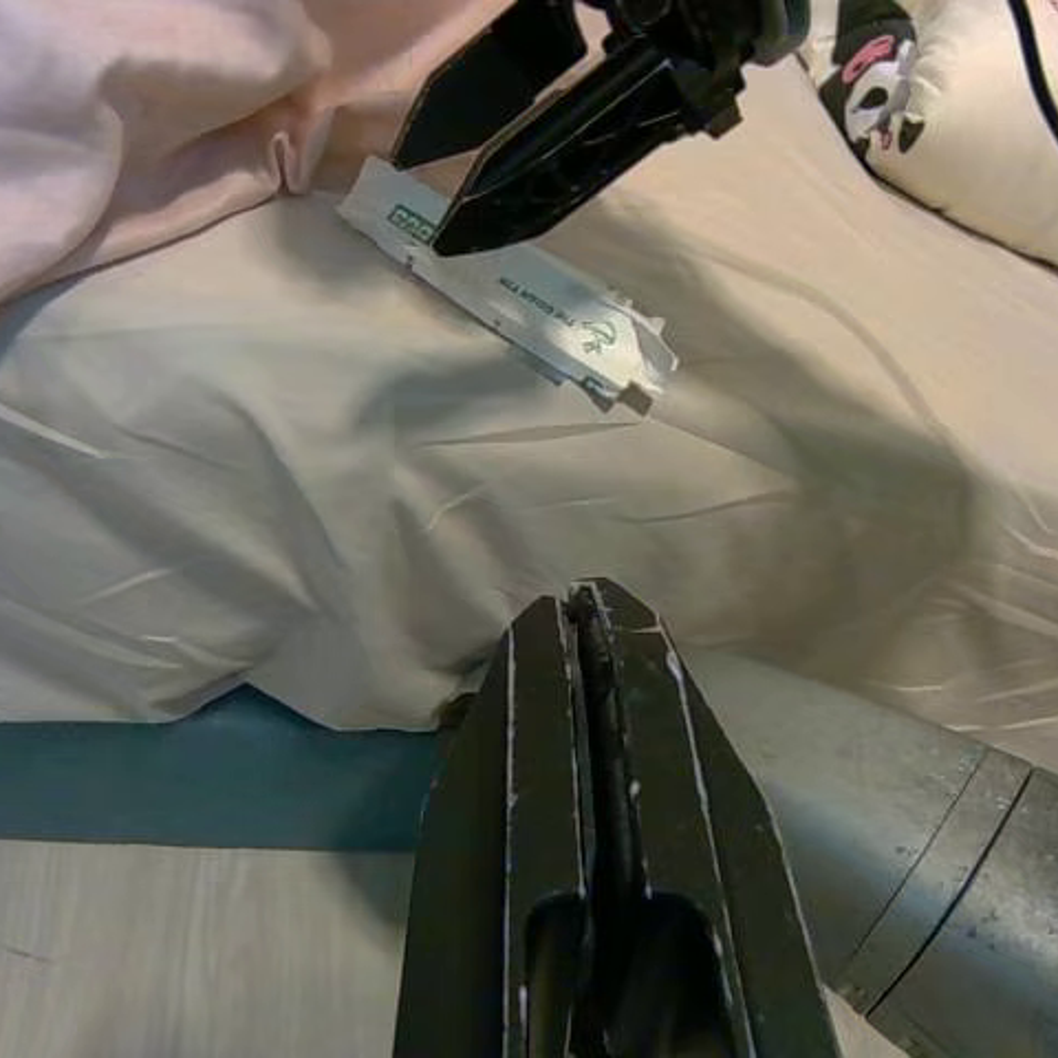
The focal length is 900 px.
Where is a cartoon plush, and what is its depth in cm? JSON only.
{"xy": [865, 93], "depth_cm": 62.4}
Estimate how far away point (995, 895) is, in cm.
24.8
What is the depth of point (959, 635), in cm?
43.6
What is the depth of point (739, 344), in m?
0.406
